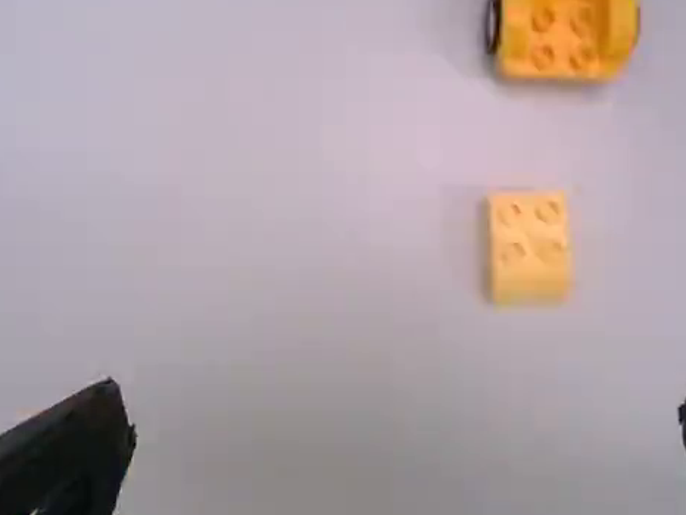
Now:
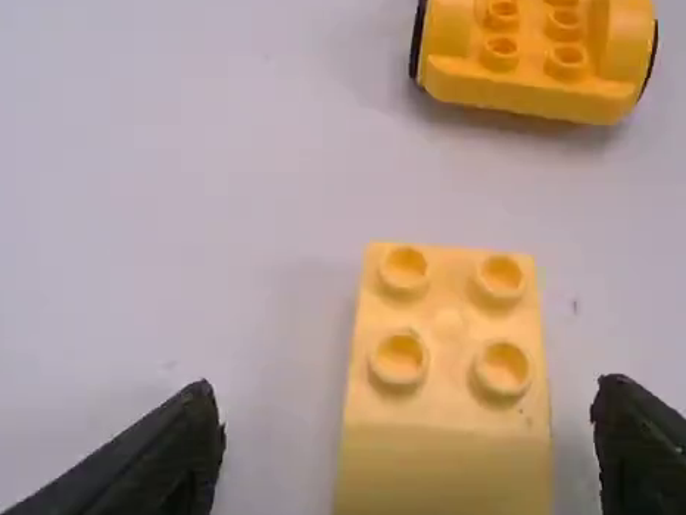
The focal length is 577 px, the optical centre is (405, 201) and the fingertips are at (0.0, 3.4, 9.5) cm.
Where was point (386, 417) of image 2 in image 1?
[510, 272]
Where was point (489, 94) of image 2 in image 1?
[538, 76]
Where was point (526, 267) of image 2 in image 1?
[560, 202]
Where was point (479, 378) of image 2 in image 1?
[543, 254]
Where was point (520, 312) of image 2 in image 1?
[558, 224]
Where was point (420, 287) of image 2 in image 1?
[517, 218]
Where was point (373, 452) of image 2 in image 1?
[508, 282]
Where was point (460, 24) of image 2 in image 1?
[522, 38]
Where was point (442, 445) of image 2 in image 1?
[534, 279]
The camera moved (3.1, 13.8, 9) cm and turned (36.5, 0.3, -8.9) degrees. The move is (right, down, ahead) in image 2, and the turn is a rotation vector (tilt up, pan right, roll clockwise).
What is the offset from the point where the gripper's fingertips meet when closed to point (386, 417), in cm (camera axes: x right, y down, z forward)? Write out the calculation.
Same point in image 1: (510, 272)
Lens distortion: small
Without the rotation = (510, 272) rotated by (-36.5, -0.3, 8.9) degrees = (492, 772)
Parallax in y = 772 - 417 = 355 px
Pixels from centre = 772 - 201 = 571 px
Depth = (focal length · move down - pixels from centre · move ahead) / parallax = (577 · 13.8 - 571 · 9) / 355 = (7962.6 - 5139) / 355 = 2823.6 / 355 = 8.0 cm
Right of the camera = (x - centre x) · depth / focal length = (386 - 405) · 8.0 / 577 = -0.3 cm
Down from the camera = (y - centre y) · depth / focal length = (417 - 201) · 8.0 / 577 = 3.0 cm
From the fingertips = (right, down, depth) - fingertips = (-0.3, 3.0, 8.0) - (0.0, 3.4, 9.5) = (-0.3, -0.4, -1.5) cm
Is that point where the fingertips would close? maybe
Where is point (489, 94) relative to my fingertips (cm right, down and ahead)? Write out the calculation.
Same point in image 1: (538, 76)
Lens distortion: small
Without the rotation = (538, 76) rotated by (-36.5, -0.3, 8.9) degrees = (534, 485)
Parallax in y = 485 - 94 = 391 px
Pixels from centre = 485 - 201 = 284 px
Depth = (focal length · move down - pixels from centre · move ahead) / parallax = (577 · 13.8 - 284 · 9) / 391 = (7962.6 - 2556) / 391 = 5406.6 / 391 = 13.8 cm
Right of the camera = (x - centre x) · depth / focal length = (489 - 405) · 13.8 / 577 = 2.0 cm
Down from the camera = (y - centre y) · depth / focal length = (94 - 201) · 13.8 / 577 = -2.6 cm
From the fingertips = (right, down, depth) - fingertips = (2.0, -2.6, 13.8) - (0.0, 3.4, 9.5) = (2.0, -6.0, 4.3) cm
Is that point where the fingertips would close? no
